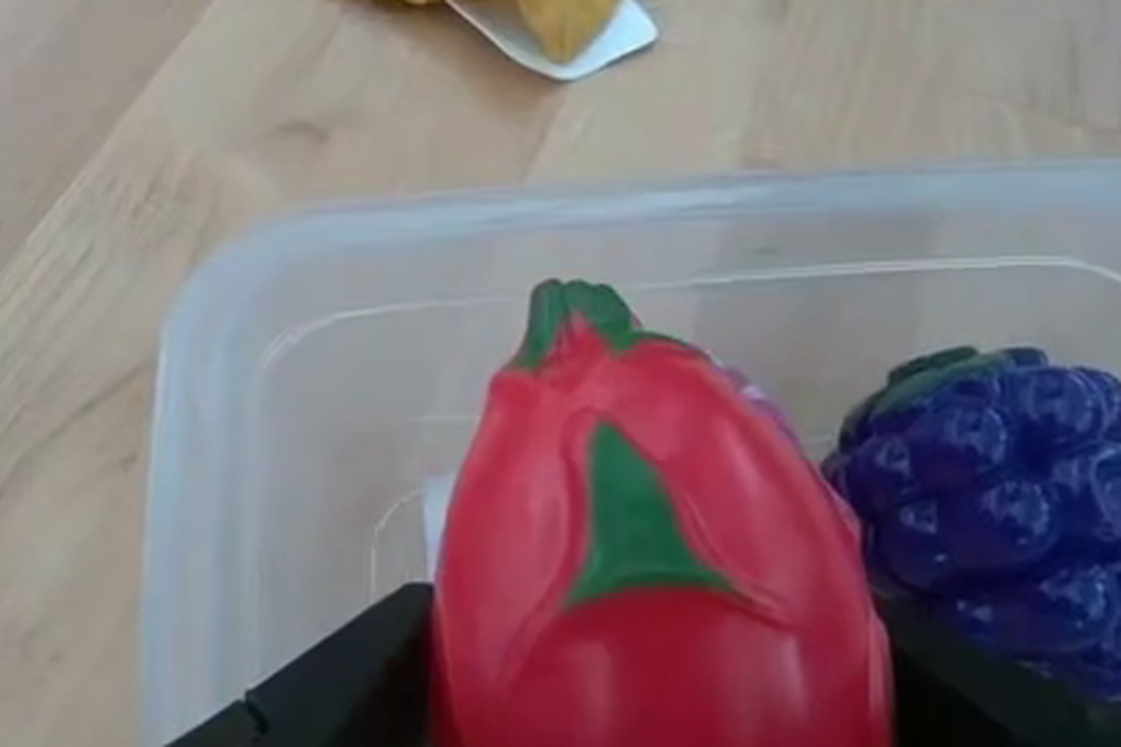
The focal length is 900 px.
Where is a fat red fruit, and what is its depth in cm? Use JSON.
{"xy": [659, 662], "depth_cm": 7.5}
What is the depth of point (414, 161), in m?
0.209
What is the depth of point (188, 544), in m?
0.162
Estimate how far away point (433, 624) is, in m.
0.092
